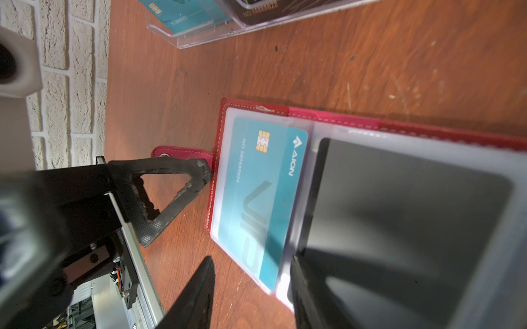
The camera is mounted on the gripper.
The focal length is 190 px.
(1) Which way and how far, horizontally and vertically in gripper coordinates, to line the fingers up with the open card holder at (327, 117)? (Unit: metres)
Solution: right: 0.037, then up: 0.065
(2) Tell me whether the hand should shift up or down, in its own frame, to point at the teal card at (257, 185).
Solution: up
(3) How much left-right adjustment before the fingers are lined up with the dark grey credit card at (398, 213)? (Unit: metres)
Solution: right: 0.052
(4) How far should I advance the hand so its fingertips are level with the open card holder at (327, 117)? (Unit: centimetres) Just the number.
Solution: 2.5
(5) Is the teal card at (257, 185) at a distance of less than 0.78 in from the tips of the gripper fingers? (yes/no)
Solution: No
